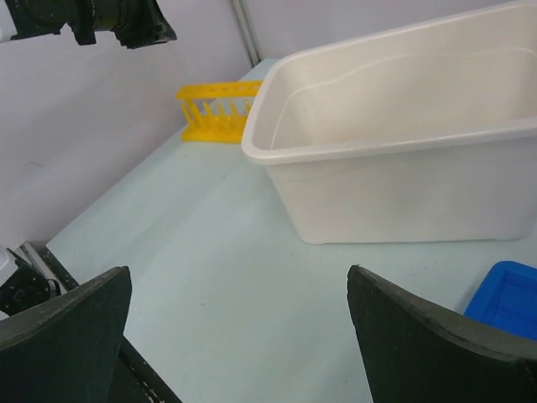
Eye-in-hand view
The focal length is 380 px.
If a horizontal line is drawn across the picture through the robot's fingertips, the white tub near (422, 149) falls above it.
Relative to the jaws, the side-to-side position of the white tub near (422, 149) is 16.5 cm to the right.
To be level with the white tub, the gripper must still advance 18.8 cm.
